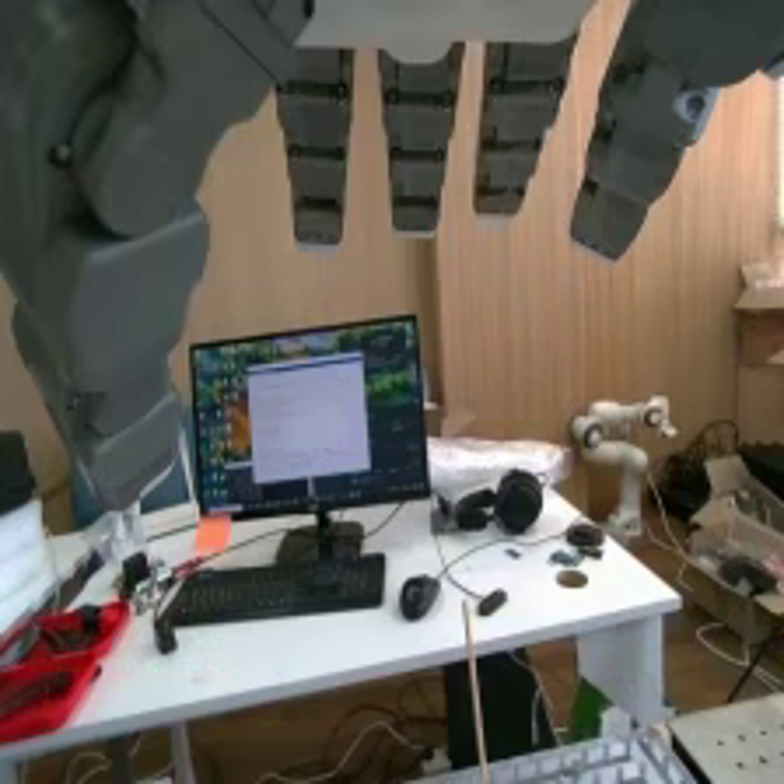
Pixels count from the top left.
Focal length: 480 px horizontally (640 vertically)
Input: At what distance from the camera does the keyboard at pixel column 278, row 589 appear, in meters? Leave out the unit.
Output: 0.974
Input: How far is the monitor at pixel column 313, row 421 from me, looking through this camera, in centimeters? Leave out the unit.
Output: 111.8
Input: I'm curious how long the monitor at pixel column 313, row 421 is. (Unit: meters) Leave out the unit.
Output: 0.533
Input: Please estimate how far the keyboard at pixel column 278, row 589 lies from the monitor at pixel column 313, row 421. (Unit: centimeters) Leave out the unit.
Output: 29.3
